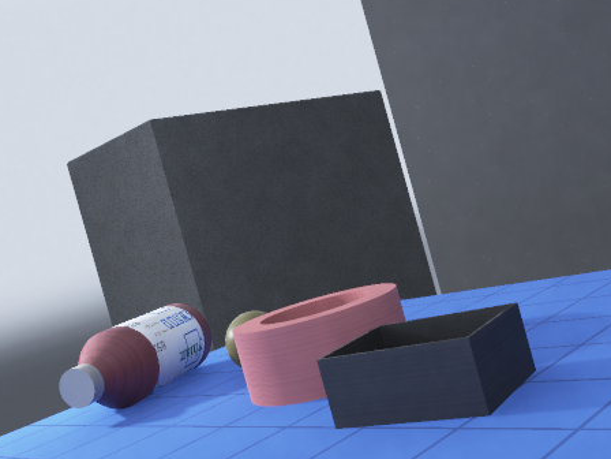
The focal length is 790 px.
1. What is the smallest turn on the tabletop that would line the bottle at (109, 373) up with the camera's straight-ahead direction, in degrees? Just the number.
20
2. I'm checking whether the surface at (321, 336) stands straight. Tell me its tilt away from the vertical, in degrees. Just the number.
0
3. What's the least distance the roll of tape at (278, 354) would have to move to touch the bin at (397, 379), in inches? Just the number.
1
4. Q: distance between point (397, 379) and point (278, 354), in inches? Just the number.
5
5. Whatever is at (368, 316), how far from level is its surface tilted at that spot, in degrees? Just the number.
90
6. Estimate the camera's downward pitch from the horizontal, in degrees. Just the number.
1
